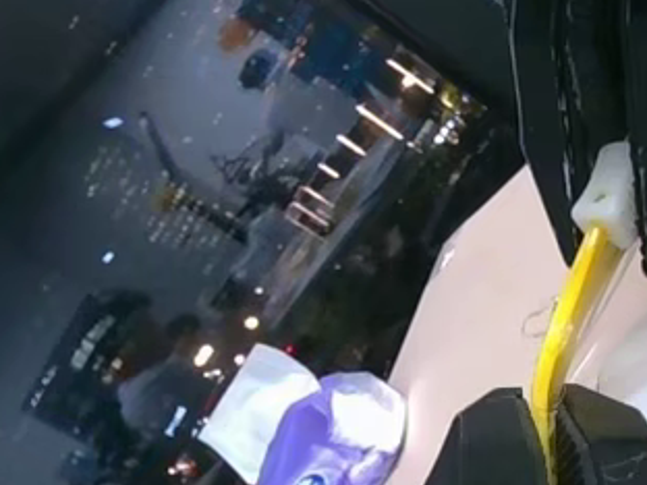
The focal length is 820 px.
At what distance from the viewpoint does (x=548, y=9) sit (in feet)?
0.319

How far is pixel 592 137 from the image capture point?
3.83 inches

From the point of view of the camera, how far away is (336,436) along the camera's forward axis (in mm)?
552

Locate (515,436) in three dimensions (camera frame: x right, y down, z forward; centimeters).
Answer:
(1.9, 1.9, 7.8)

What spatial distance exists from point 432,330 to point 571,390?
1.869 feet

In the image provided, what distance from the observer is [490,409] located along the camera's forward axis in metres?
0.084

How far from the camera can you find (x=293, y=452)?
56.2 cm

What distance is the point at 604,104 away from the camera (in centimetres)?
9.6

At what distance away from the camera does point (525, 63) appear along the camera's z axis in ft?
0.332

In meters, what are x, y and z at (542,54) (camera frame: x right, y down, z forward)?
(0.026, -0.022, 0.099)

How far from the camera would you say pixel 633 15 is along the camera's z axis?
0.276ft

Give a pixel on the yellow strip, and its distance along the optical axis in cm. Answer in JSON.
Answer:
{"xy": [567, 322], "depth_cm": 9.2}

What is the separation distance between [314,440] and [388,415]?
0.176ft
